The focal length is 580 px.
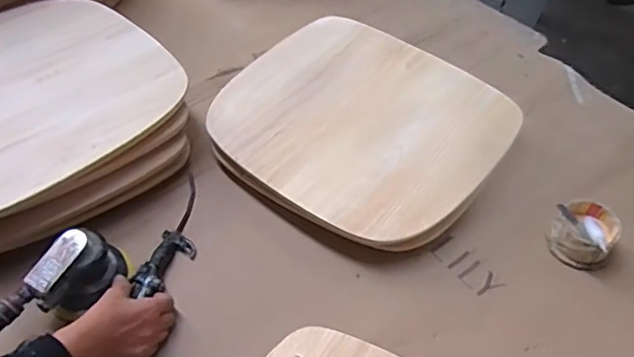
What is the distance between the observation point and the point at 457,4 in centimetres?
124.3

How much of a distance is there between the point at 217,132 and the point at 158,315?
30.7 centimetres

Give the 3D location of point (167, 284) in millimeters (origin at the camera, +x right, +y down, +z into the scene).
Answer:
(-204, 145, 788)

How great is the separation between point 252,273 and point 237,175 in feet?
0.522

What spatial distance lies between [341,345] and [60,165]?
0.443 m

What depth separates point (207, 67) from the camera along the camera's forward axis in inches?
42.46

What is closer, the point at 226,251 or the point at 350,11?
the point at 226,251

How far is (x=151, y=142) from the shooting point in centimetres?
85.0

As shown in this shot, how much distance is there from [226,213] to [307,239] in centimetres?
12.8

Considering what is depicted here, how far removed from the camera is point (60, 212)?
32.29 inches

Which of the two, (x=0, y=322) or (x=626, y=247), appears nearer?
(x=0, y=322)

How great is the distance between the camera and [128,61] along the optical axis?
0.939 m

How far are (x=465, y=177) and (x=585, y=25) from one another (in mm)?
1928

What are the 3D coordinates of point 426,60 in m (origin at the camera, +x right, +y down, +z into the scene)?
(0.196, -0.211, 1.040)

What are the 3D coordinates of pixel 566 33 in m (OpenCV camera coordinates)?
(1.061, -0.615, 2.475)

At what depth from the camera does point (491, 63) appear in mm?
1116

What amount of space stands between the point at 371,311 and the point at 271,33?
65.0 centimetres

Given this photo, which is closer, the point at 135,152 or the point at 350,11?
the point at 135,152

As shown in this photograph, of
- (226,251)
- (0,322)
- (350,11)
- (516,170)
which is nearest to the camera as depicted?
(0,322)

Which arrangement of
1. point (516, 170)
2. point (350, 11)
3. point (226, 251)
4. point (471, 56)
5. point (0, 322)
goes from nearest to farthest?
point (0, 322) < point (226, 251) < point (516, 170) < point (471, 56) < point (350, 11)

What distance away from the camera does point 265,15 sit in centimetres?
123.6

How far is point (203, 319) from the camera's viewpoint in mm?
765

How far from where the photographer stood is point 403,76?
997 mm
